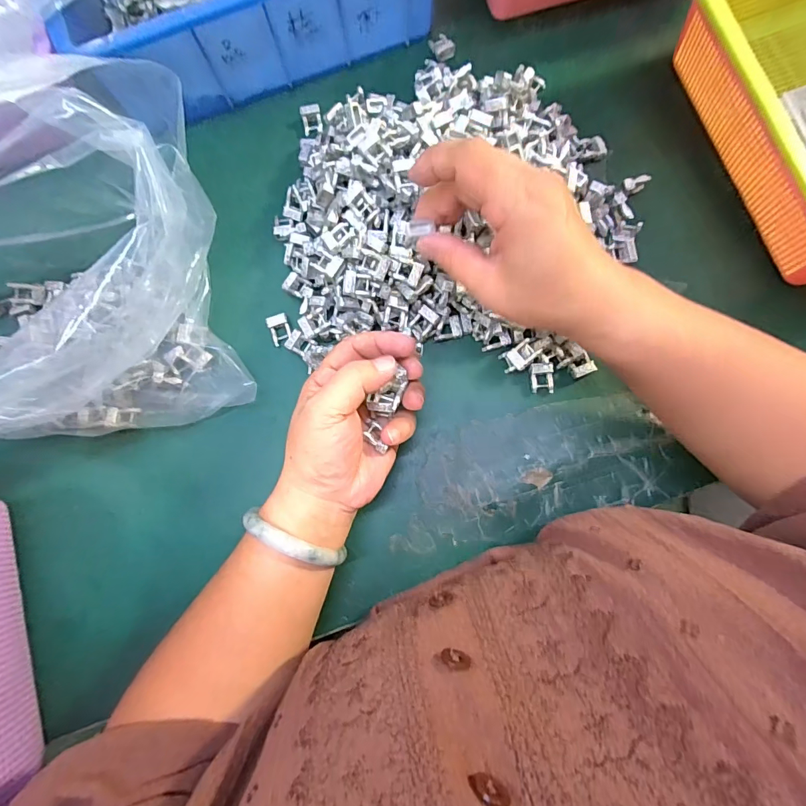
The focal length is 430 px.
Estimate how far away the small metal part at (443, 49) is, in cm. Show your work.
Edge pixels: (437, 36), (450, 59)
Physical size ≈ 2.4 cm
Size in pixels = √((450 - 437)² + (59 - 36)²) = 26 px
Depth = focal length × physical size / size in pixels = 430 × 2.4 / 26 = 39.7 cm
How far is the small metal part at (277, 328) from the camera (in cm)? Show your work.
Edge pixels: (273, 315), (284, 344)
Physical size ≈ 2.5 cm
Size in pixels = √((284 - 273)² + (344 - 315)²) = 31 px
Depth = focal length × physical size / size in pixels = 430 × 2.5 / 31 = 34.7 cm
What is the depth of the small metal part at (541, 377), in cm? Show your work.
Edge pixels: (536, 362), (536, 393)
Physical size ≈ 2.3 cm
Size in pixels = 393 - 362 = 31 px
Depth = focal length × physical size / size in pixels = 430 × 2.3 / 31 = 31.9 cm
